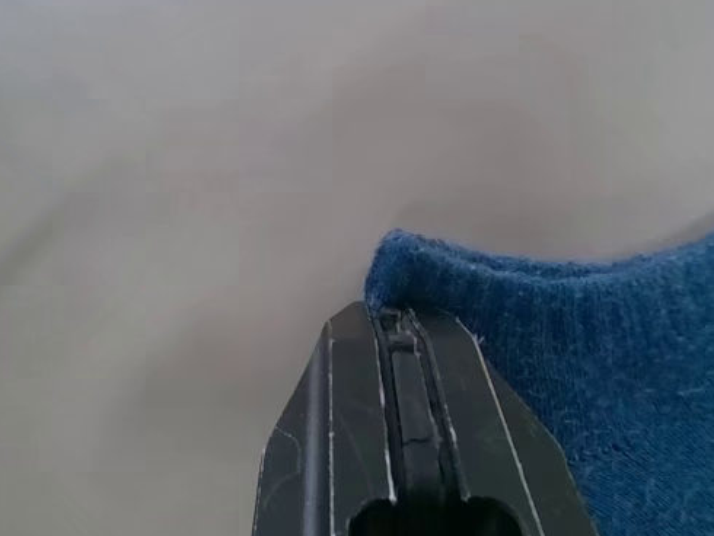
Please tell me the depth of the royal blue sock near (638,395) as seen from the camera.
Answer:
3.8 inches.
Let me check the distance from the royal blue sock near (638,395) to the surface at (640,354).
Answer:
0.3 inches.
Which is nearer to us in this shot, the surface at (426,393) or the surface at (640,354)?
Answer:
The surface at (426,393).
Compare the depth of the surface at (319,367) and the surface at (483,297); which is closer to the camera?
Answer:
The surface at (319,367).
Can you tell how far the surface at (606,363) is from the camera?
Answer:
3.8 inches.
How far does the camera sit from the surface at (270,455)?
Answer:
2.5 inches.
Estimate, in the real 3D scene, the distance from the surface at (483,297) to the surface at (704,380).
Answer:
1.5 inches.
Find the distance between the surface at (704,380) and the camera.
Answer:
3.8 inches.
